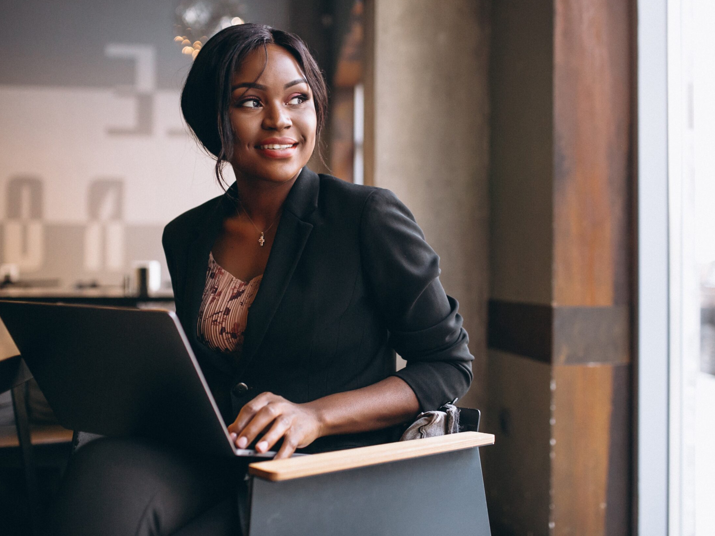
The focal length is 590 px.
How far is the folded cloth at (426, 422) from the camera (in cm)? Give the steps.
Edge pixels: (400, 438), (459, 429)
Physical span ≈ 9.7 cm
Span in the image = √((459 − 400)² + (438 − 429)²) = 60 px
Depth = focal length × physical span ÷ span in the image = 590 × 9.7 ÷ 60 = 95.4 cm
